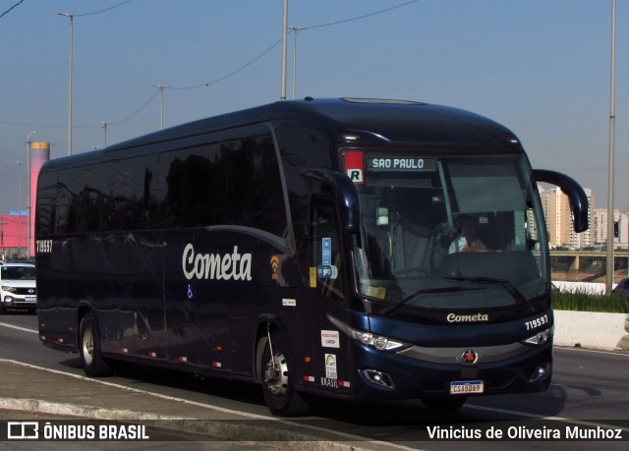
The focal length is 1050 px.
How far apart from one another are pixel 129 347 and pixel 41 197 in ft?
16.5

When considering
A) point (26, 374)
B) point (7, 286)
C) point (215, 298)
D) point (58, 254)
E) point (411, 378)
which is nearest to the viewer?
point (411, 378)

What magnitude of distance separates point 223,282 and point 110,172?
4622 millimetres

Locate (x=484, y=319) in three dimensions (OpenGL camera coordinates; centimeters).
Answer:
(166, -92, -1023)

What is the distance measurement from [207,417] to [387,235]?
2754 millimetres

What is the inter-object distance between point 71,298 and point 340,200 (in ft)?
30.1

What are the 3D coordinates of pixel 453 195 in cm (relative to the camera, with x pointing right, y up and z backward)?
(141, 31, -1061)

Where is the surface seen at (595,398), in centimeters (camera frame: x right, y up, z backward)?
(369, -227, -1373)

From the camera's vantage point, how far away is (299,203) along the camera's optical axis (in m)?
11.2

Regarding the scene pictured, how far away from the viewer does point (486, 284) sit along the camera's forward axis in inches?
407

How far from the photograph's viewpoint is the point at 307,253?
11016 mm

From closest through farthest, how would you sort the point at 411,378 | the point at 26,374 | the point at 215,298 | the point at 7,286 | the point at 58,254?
the point at 411,378, the point at 215,298, the point at 26,374, the point at 58,254, the point at 7,286

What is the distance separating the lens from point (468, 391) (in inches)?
400

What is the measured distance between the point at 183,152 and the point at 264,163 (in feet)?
8.14

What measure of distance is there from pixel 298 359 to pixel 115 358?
239 inches

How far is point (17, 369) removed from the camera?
16.4 meters

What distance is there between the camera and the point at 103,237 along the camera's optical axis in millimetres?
16688

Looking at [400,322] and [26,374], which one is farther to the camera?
[26,374]

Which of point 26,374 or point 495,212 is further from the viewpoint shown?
point 26,374

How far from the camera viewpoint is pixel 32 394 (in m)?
13.2

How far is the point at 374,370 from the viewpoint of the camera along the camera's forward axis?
1002 centimetres

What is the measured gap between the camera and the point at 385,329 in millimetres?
10000

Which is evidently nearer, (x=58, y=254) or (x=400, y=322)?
(x=400, y=322)
